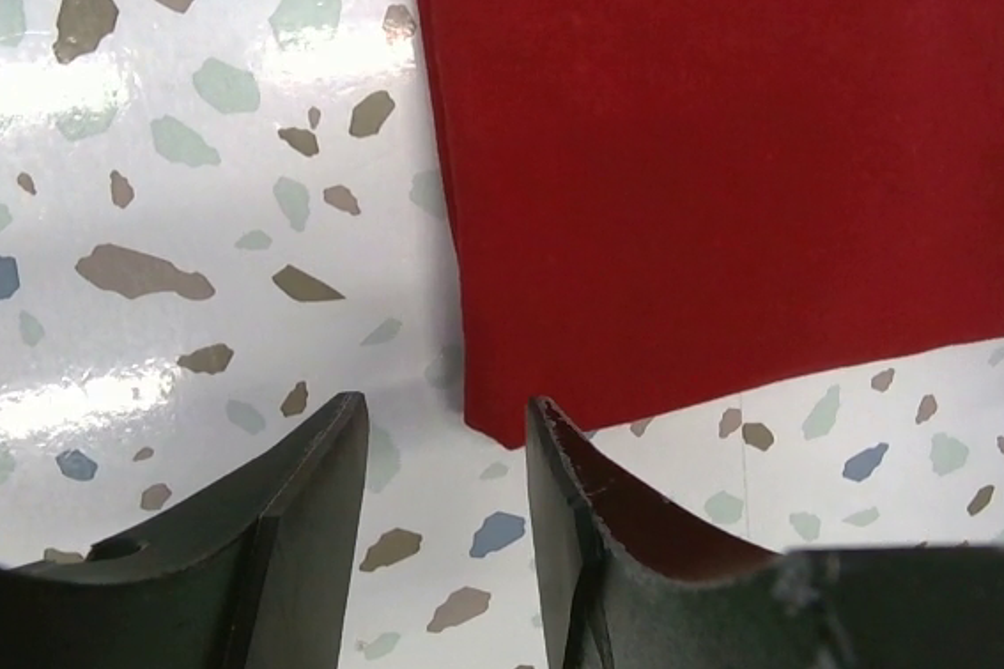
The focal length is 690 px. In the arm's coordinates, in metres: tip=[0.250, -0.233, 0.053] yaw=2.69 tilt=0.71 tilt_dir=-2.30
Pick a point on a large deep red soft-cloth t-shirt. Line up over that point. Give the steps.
Large deep red soft-cloth t-shirt: pixel (737, 94)
Going straight down, the gripper lands at: (413, 357)
Gap right in the picture ~ 0.093 m
Gap up in the picture ~ 0.074 m
Picture right, in the arm's axes = (cos(yaw), sin(yaw)) = (cos(2.69), sin(2.69)) = (-0.900, 0.436)
Picture up, in the arm's axes = (-sin(yaw), cos(yaw)) = (-0.436, -0.900)
Move = gap right * picture right + gap up * picture up = 0.093 * (-0.900, 0.436) + 0.074 * (-0.436, -0.900) = (-0.116, -0.026) m
Target = tip + move = (0.250, -0.233) + (-0.116, -0.026) = (0.134, -0.259) m
Distance to move = sqrt((-0.116)**2 + (-0.026)**2) = 0.119 m
Already lined up (within 0.02 m)? 0.119 >= 0.02, so no
